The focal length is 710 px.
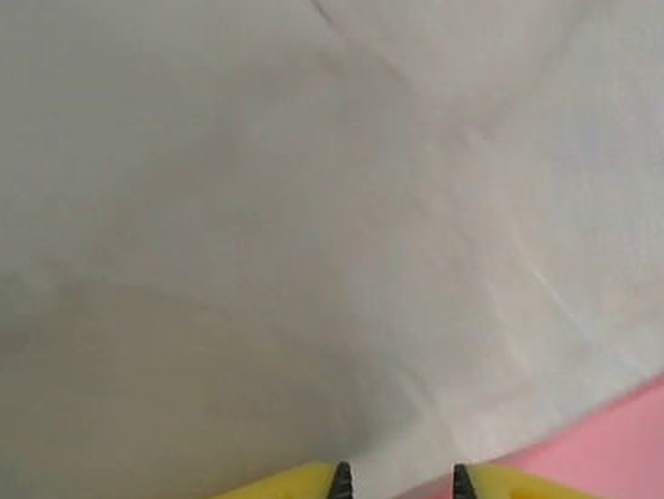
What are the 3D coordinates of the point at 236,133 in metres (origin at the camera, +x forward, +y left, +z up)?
(0.081, 0.011, 0.013)

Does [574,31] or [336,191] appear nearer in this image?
[336,191]

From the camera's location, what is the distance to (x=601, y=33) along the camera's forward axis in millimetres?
114

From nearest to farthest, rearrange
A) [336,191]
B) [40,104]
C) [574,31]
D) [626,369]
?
1. [40,104]
2. [336,191]
3. [574,31]
4. [626,369]

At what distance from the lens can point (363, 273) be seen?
0.308 ft

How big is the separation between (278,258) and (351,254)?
0.011 meters

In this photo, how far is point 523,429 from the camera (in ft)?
0.389

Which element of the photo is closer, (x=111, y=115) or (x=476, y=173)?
(x=111, y=115)

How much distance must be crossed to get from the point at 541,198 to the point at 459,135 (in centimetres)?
2.1

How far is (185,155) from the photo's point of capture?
7.8 cm

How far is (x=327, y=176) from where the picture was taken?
0.088m

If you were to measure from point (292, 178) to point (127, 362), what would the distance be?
1.09 inches

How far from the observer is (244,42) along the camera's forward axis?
79 mm

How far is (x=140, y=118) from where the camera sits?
2.93 inches

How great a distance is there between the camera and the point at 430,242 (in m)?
0.100

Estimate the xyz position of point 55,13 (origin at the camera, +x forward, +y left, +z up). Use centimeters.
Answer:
(6.8, 2.6, 2.2)

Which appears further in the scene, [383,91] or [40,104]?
[383,91]

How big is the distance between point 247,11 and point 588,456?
3.99 inches

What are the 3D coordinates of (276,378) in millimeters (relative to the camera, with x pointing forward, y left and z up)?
(89, 7, -16)

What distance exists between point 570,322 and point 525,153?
0.033 metres

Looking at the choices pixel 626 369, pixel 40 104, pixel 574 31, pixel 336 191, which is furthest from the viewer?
pixel 626 369

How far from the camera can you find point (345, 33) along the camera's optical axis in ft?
0.283
